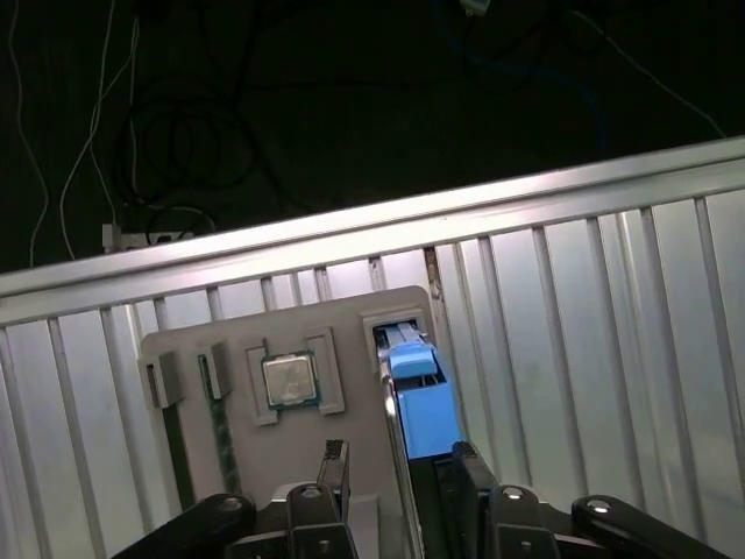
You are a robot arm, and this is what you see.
[request] If they were matching objects, which would take up fewer pixels in this wrist-camera shot, the disk or the processor chip at x=288, y=380?
[reply] The processor chip.
[request] Sliding the processor chip at x=288, y=380 away from the disk? Push it right or left, as the camera sees it?
[reply] Left.
[request] Cutting a strip off one side of this photo to lose the disk but keep the processor chip at x=288, y=380, which side should I cut, left or right?
[reply] Right.
[request] To get the disk sharp after focusing on the processor chip at x=288, y=380, would the focus have to move farther out?
[reply] No.
